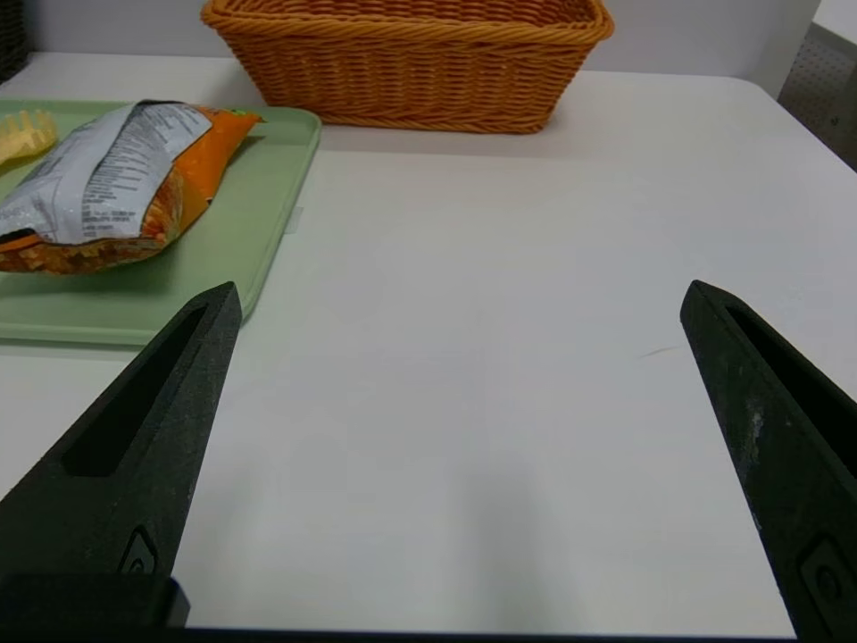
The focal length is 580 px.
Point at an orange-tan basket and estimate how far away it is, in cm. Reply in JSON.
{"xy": [461, 65], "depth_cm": 40.9}
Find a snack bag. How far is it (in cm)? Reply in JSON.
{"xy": [116, 193], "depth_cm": 27.2}
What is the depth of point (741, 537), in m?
0.208
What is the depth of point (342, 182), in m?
0.396
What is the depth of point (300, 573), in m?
0.195
